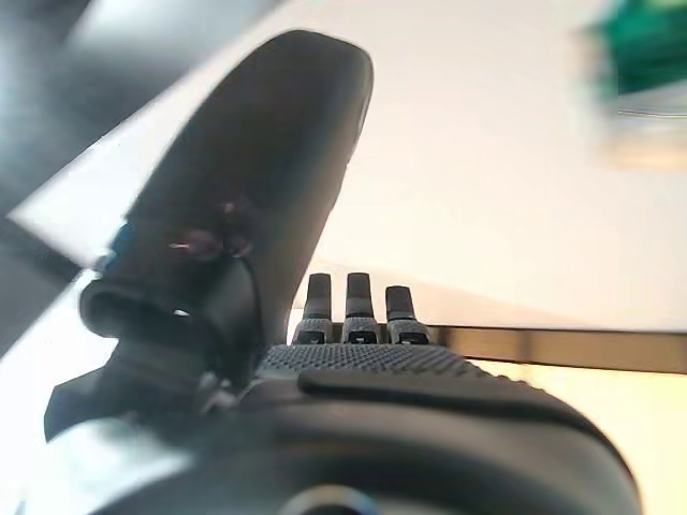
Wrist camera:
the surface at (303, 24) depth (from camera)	325 millimeters
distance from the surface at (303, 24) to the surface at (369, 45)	71 millimeters
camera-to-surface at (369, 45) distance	317 millimeters
